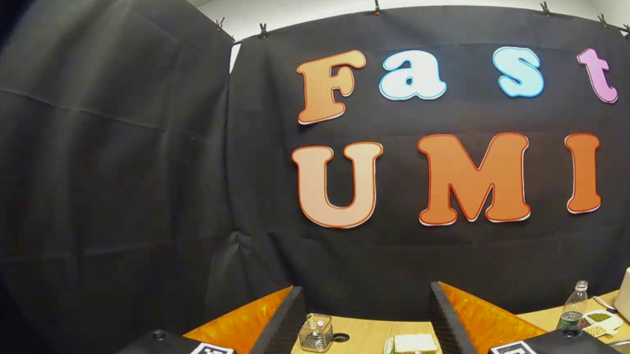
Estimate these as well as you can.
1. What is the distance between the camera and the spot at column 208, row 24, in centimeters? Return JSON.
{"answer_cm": 91.6}
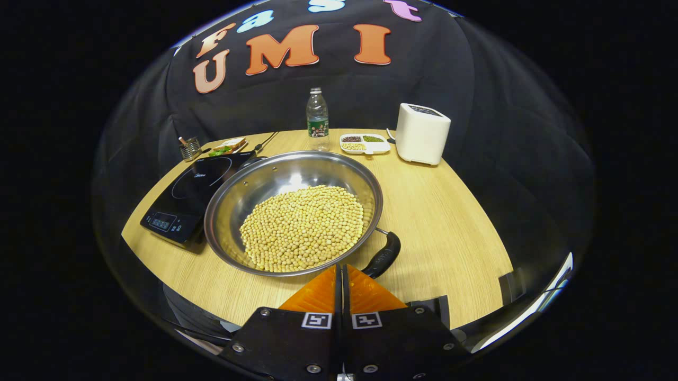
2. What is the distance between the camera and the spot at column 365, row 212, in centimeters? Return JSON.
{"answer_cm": 25.5}
